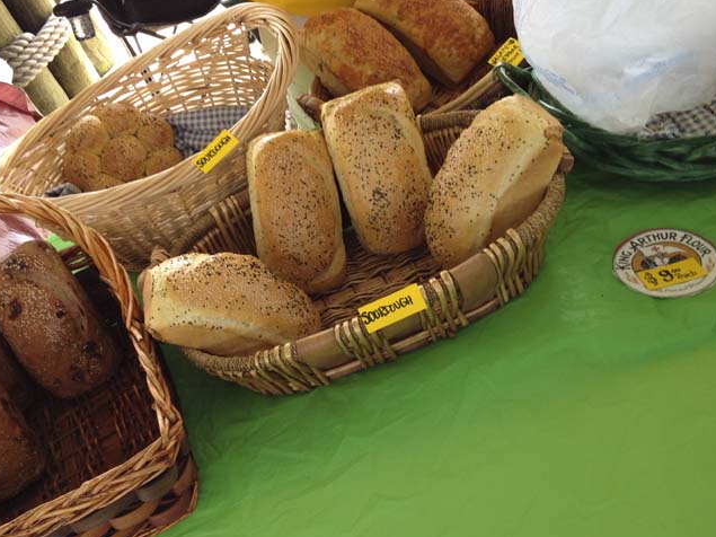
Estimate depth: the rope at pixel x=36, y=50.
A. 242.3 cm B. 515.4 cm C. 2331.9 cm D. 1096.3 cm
A.
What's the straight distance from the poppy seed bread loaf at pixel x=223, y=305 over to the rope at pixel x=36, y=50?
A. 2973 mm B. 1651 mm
B.
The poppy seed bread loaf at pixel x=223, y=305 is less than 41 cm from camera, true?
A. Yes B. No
B.
